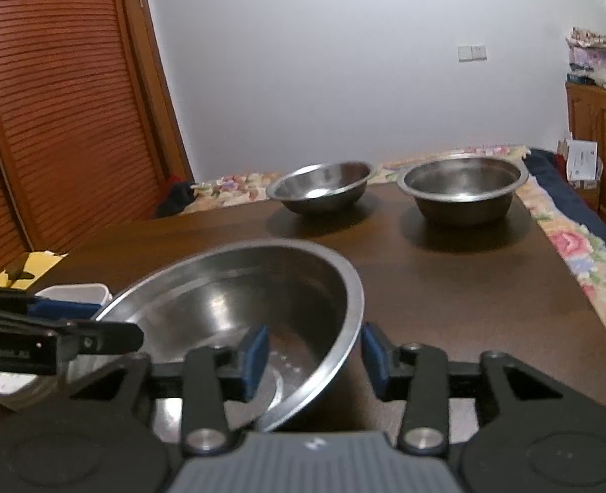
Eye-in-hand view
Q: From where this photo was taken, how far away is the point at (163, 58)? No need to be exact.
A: It's 2.1 m away.
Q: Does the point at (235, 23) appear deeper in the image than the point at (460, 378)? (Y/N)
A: Y
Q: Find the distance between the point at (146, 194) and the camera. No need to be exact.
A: 1.4 m from the camera.
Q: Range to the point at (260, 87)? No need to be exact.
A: The point at (260, 87) sits about 2.1 m away.
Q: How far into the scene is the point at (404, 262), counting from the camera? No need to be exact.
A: About 0.3 m from the camera.
